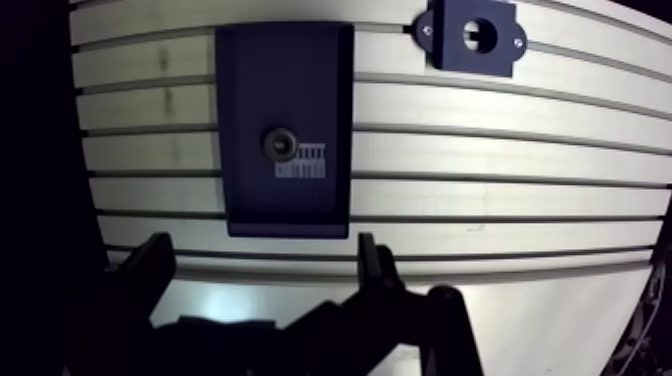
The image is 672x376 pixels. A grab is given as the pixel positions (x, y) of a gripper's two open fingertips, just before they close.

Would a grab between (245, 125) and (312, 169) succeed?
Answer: Yes

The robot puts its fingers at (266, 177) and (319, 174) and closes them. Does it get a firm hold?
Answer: No

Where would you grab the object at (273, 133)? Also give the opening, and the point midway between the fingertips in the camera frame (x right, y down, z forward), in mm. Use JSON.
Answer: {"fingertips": [[256, 129], [307, 156]], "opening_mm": 57, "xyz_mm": [-49, -54, 372]}

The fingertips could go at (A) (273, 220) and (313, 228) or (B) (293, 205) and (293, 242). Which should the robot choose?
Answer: B

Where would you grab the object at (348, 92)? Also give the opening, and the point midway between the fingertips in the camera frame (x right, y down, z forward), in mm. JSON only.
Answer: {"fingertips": [[331, 132], [362, 133]], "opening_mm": 30, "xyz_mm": [15, -63, 365]}

